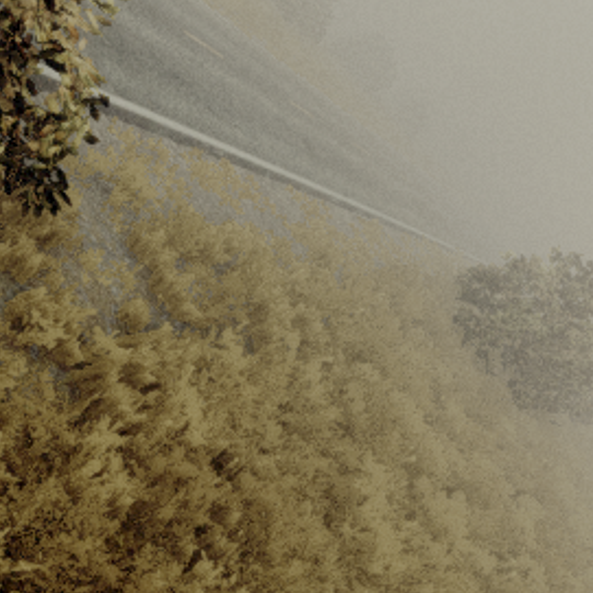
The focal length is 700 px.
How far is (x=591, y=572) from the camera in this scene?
13.6 m

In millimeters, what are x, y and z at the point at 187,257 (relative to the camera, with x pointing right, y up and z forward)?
(-1295, 475, 8038)

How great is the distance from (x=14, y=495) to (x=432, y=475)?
22.3 feet

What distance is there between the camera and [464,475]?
1122 centimetres

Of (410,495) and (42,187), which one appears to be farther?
(410,495)

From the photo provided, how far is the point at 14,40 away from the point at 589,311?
16664 mm

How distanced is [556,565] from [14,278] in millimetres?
9267

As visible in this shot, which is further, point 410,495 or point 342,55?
point 342,55

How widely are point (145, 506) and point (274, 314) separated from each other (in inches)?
149

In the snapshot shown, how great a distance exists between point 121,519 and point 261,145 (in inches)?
404

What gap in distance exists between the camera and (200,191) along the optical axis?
992cm

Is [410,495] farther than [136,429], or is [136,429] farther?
[410,495]

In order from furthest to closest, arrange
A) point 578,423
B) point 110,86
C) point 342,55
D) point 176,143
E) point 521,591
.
point 342,55 > point 578,423 > point 176,143 > point 521,591 > point 110,86

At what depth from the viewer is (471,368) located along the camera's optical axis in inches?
664

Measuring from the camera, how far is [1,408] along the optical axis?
170 inches

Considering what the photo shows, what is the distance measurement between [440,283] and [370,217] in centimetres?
253

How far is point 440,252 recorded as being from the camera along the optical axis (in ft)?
85.9

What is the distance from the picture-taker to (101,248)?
21.6 feet

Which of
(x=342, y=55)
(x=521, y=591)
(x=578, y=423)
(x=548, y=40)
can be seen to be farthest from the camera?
(x=548, y=40)

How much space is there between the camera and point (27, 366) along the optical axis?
4.85 m

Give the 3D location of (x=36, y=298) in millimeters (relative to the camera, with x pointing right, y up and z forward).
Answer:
(-1921, -16, 4916)
